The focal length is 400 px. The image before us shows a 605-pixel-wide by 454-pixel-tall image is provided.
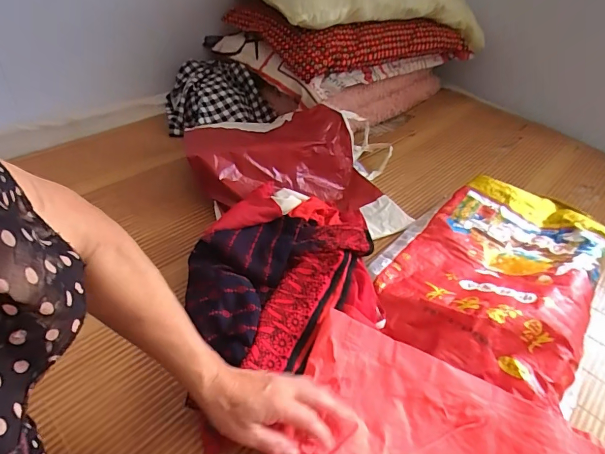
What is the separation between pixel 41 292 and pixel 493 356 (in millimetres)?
522

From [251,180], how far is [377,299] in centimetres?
31.2

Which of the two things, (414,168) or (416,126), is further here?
(416,126)

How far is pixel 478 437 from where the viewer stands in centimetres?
45.7

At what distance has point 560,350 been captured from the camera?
0.523 metres

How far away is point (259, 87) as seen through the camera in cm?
98.0

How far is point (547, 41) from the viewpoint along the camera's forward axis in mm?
1263

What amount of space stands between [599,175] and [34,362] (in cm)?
118.6

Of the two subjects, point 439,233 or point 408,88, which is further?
point 408,88

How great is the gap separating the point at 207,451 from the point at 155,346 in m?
0.173

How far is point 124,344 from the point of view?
0.517 metres

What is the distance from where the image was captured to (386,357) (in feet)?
1.627

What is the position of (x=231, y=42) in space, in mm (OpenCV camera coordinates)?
(-194, -502, 1066)

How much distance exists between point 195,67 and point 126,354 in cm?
76.6

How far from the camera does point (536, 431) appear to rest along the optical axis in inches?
18.25

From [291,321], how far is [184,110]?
0.643 m

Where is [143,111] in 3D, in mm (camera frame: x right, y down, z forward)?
(-407, -296, 1004)

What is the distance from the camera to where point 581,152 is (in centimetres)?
105.2

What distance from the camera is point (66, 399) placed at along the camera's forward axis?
46.7 centimetres

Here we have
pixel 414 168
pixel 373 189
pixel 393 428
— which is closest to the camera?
pixel 393 428

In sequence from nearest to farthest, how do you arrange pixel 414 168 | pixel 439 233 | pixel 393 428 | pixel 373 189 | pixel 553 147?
pixel 393 428
pixel 439 233
pixel 373 189
pixel 414 168
pixel 553 147

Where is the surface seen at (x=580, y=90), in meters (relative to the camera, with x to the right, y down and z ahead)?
(0.996, -0.488, 1.422)

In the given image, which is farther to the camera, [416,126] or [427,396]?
[416,126]
